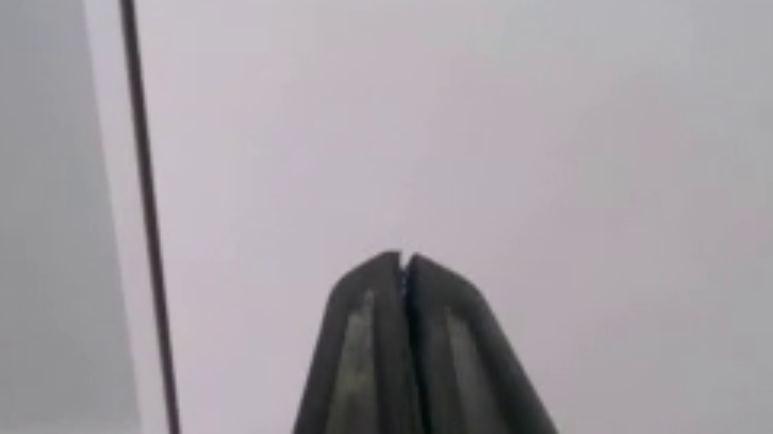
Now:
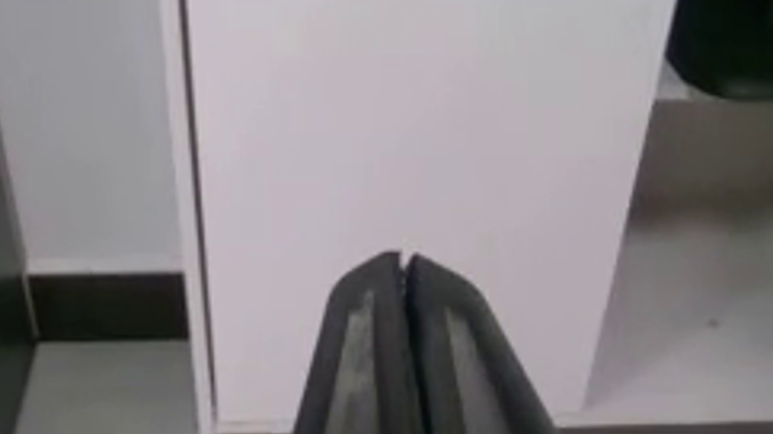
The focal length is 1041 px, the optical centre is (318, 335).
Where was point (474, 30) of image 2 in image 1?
[592, 299]
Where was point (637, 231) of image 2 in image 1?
hidden
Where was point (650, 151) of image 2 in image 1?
hidden
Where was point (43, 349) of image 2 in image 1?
out of view
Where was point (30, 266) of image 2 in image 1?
out of view
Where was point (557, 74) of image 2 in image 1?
[707, 351]
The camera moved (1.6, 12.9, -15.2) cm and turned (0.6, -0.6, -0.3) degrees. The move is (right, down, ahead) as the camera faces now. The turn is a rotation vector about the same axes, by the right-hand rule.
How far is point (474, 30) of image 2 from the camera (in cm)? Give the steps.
Match in image 1: (592, 299)
Lens distortion: small
With the camera's turn undone = (592, 299) rotated by (-0.6, 0.6, 0.3) degrees = (604, 311)
Parallax in y = 311 - 30 = 281 px
Pixels from centre = 311 - 335 = -24 px
Depth = (focal length * move down - pixels from centre * move ahead) / parallax = (1041 * 12.9 - (-24) * (-15.2)) / 281 = (13428.9 - 364.8) / 281 = 13064.1 / 281 = 46.5 cm
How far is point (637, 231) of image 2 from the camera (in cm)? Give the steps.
Match in image 1: hidden, so can't triangulate
Depth by eye ≈ 74.6 cm
